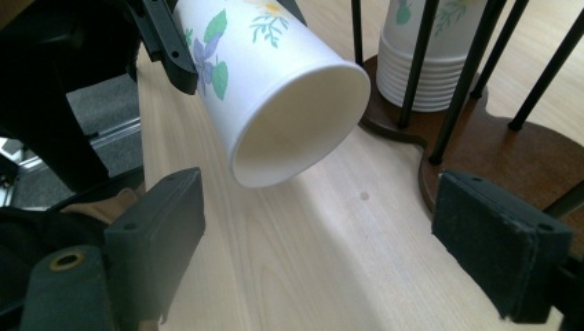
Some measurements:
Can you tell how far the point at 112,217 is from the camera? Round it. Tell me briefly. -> About 32 centimetres.
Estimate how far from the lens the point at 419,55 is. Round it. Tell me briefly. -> Maybe 17 centimetres.
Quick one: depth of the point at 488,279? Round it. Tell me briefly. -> Close to 7 centimetres.
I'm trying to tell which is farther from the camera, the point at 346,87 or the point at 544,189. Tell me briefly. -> The farther one is the point at 544,189.
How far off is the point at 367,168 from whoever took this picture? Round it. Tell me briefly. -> That's 22 centimetres.
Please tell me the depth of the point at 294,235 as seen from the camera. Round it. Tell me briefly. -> The camera is 20 centimetres from the point at 294,235.
